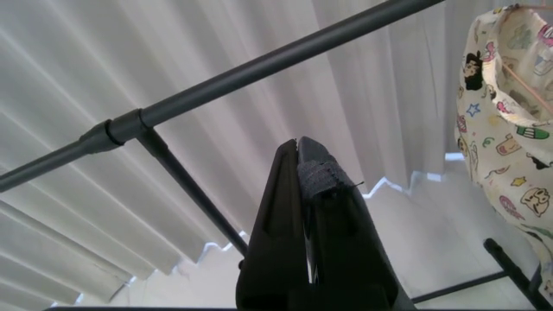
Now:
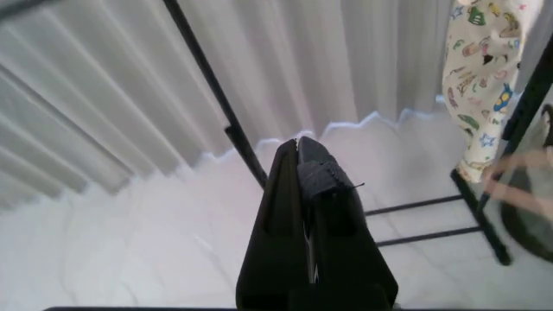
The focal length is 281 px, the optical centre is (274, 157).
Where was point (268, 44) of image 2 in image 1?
[265, 132]
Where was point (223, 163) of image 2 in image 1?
[229, 252]
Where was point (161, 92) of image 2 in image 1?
[156, 192]
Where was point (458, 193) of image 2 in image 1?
[500, 268]
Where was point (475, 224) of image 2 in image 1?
[533, 308]
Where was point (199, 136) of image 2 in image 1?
[200, 229]
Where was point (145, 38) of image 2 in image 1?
[136, 144]
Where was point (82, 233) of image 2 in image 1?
out of view
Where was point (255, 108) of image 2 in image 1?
[257, 193]
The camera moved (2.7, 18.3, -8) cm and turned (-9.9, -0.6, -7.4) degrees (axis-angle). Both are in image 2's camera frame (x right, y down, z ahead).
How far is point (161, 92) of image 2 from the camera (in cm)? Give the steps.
Same point in image 1: (156, 192)
Lens distortion: small
Without the rotation = (156, 192) rotated by (9.9, 0.6, 7.4) degrees = (159, 128)
Disparity in y = 128 - 92 = 36 px
Pixels from centre = 128 - 157 = -29 px
Depth = (focal length × move down - pixels from centre × move ahead) / disparity = (281 × 18.3 - (-29) × (-8)) / 36 = (5142.3 - 232) / 36 = 4910.3 / 36 = 136.4 cm
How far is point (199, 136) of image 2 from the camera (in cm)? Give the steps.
Same point in image 1: (200, 229)
Lens distortion: small
Without the rotation = (200, 229) rotated by (9.9, 0.6, 7.4) degrees = (200, 169)
Disparity in y = 169 - 136 = 33 px
Pixels from centre = 169 - 157 = 12 px
Depth = (focal length × move down - pixels from centre × move ahead) / disparity = (281 × 18.3 - 12 × (-8)) / 33 = (5142.3 - (-96)) / 33 = 5238.3 / 33 = 158.7 cm
